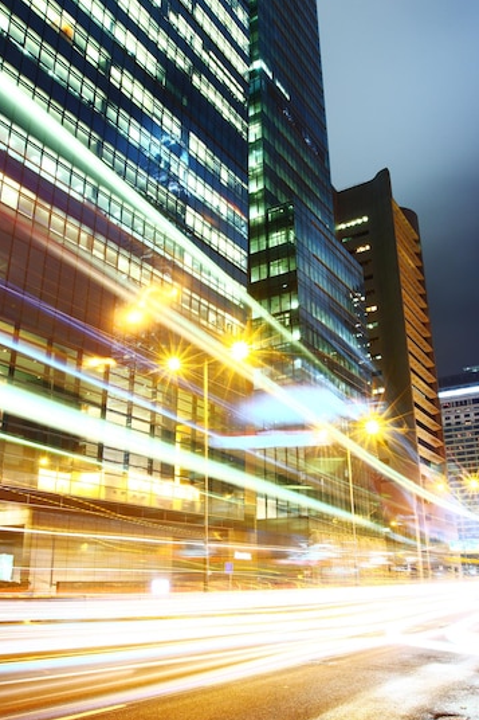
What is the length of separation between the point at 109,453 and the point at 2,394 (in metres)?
9.29

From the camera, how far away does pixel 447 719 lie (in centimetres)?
655

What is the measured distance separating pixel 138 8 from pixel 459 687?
61.9m

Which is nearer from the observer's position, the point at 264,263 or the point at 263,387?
the point at 263,387

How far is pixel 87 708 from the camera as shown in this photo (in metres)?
6.87

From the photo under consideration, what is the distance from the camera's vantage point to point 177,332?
48.4 m

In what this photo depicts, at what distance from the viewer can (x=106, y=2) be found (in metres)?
49.8

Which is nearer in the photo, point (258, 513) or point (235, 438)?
point (235, 438)

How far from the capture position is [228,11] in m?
73.9

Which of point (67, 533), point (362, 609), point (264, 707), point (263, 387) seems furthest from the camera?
point (263, 387)

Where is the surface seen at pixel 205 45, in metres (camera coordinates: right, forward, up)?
(-4.03, 66.49, 37.47)

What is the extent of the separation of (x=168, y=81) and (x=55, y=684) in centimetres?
5869

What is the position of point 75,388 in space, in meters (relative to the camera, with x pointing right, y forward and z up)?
(-11.31, 37.55, -2.00)

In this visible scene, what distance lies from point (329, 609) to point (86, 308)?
26346 millimetres

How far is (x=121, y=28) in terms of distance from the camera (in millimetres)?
51159

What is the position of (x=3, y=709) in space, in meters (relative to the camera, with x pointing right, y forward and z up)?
(-3.01, 6.79, -4.46)

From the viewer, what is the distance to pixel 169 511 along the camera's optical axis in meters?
42.7

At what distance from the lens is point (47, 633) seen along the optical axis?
13.4 meters

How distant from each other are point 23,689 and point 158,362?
125 feet

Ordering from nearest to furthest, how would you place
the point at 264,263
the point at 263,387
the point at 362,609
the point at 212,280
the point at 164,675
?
the point at 164,675
the point at 362,609
the point at 212,280
the point at 263,387
the point at 264,263

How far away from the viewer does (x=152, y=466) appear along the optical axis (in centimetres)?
4252

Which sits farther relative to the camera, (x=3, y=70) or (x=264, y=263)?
(x=264, y=263)

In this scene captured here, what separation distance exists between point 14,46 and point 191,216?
20842 mm
